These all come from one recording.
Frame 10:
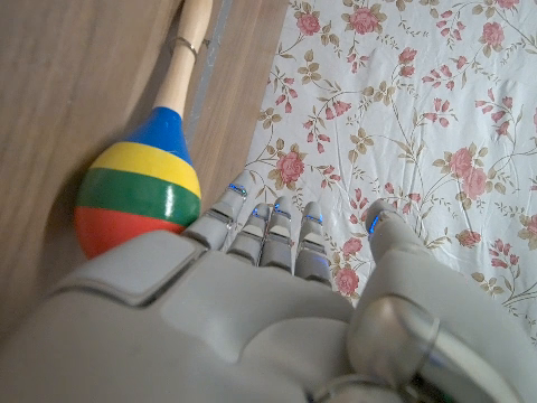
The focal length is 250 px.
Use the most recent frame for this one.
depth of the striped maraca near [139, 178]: 4.7 inches
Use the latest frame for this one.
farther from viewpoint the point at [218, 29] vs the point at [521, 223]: the point at [521, 223]
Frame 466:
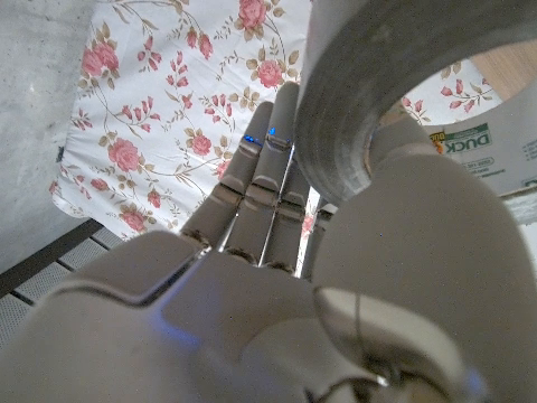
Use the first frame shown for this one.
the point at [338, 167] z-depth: 19.9 inches
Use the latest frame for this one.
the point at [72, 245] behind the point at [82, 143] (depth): 26.8 inches
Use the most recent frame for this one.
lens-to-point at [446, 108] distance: 18.4 inches
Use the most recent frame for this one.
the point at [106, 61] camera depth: 23.5 inches
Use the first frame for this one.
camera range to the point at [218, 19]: 9.5 inches
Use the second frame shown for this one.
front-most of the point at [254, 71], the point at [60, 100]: the point at [254, 71]
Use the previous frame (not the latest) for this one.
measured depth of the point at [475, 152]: 19.1 inches
